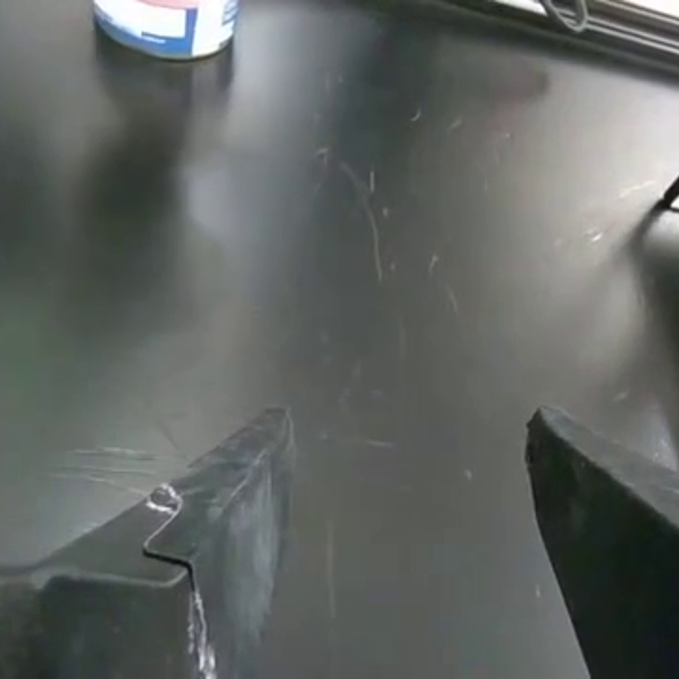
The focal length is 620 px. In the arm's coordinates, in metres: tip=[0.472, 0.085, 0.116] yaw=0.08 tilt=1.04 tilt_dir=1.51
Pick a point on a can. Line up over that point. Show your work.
Can: pixel (176, 29)
Going straight down, the gripper lands at: (316, 607)
Gap right in the image ~ -0.096 m
Gap up in the image ~ 0.282 m
Image right, in the arm's axes = (cos(yaw), sin(yaw)) = (cos(0.08), sin(0.08)) = (0.997, 0.080)
Image up, in the arm's axes = (-sin(yaw), cos(yaw)) = (-0.080, 0.997)
Move = gap right * image right + gap up * image up = -0.096 * (0.997, 0.080) + 0.282 * (-0.080, 0.997) = (-0.118, 0.273) m
Goal = tip + move = (0.472, 0.085) + (-0.118, 0.273) = (0.354, 0.358) m
Length of the move = sqrt((-0.118)**2 + 0.273**2) = 0.297 m
Lined up before moving (within 0.02 m)? 0.297 >= 0.02, so no
